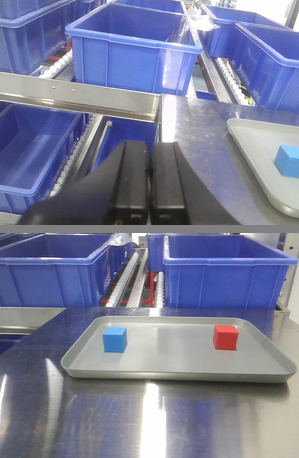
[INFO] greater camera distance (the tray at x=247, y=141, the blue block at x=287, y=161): the tray
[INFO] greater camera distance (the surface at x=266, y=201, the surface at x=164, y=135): the surface at x=164, y=135
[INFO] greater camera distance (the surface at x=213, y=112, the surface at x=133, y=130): the surface at x=133, y=130
